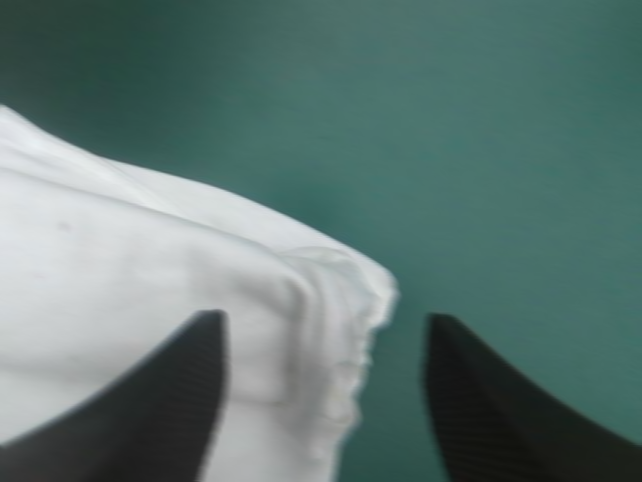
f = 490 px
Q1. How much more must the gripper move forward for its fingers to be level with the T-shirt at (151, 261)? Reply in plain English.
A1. Around 4.6 cm to go.

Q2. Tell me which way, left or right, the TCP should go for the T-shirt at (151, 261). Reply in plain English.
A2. Confirmed: left.

